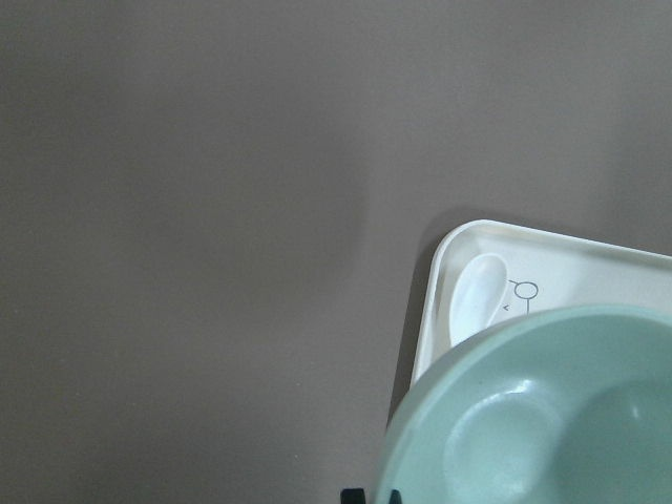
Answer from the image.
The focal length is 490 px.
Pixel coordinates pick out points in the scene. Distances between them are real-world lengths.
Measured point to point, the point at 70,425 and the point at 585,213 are 35.9 cm apart.
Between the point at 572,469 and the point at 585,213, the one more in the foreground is the point at 572,469.
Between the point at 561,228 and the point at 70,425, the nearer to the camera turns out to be the point at 70,425.
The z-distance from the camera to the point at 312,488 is 30.8 cm.
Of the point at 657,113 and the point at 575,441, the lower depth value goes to the point at 575,441.
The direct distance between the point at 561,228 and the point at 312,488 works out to 24.5 cm.
